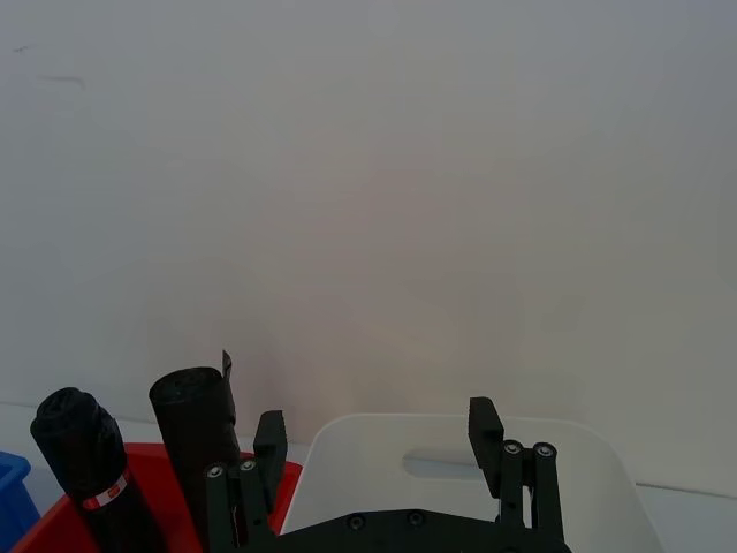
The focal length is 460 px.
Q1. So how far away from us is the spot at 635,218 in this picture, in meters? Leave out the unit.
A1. 0.296

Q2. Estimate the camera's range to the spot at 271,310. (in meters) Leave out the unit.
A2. 0.395

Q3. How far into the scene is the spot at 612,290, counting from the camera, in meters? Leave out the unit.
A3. 0.321

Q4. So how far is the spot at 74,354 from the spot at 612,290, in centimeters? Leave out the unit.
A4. 51.6

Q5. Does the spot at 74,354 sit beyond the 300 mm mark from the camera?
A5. yes

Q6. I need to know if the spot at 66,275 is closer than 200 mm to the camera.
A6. no

